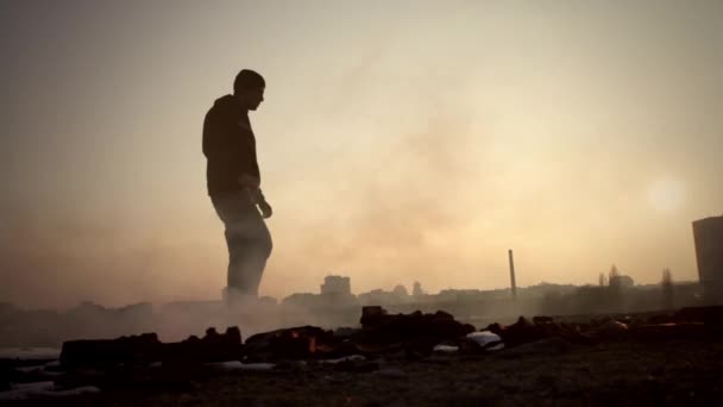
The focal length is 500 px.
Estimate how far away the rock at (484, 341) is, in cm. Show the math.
Edges: (470, 332), (503, 347)
Physical size ≈ 38.5 cm
Size in the image = √((503 − 470)² + (347 − 332)²) = 36 px
Depth = focal length × physical size / size in the image = 500 × 38.5 / 36 = 534.7 cm
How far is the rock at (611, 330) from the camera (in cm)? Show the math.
Edges: (594, 329), (629, 327)
Physical size ≈ 36.8 cm
Size in the image = √((629 − 594)² + (329 − 327)²) = 35 px
Depth = focal length × physical size / size in the image = 500 × 36.8 / 35 = 525.7 cm
